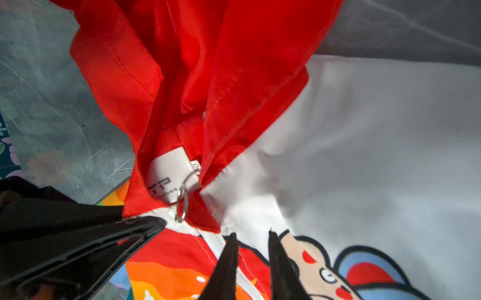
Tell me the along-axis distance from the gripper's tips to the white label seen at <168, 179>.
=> 2.3 cm.
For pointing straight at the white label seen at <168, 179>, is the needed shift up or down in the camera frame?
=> Up.
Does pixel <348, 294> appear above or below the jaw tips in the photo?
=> Below.
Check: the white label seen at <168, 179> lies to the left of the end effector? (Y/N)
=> Y.
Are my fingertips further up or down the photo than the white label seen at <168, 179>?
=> Down.
